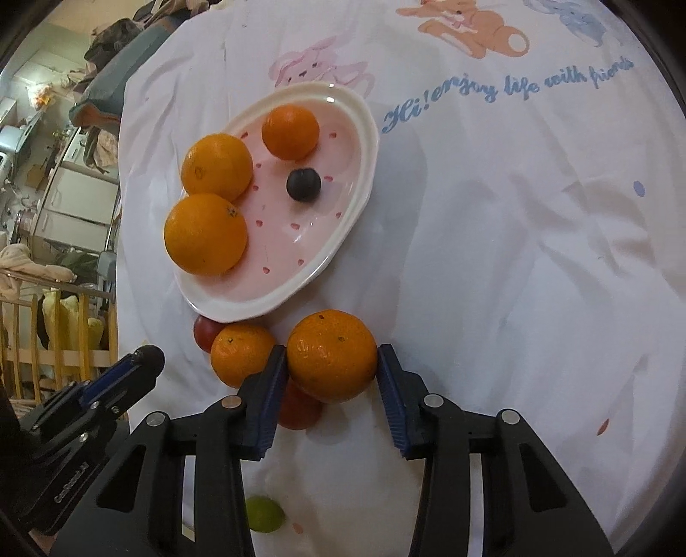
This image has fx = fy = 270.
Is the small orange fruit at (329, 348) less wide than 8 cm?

yes

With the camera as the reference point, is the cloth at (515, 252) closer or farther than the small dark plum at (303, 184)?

closer

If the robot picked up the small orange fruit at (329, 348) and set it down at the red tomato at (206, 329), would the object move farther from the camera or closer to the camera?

farther

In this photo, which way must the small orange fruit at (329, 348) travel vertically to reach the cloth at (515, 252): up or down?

up

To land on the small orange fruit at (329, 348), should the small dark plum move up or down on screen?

down

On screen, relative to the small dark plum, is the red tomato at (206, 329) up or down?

down

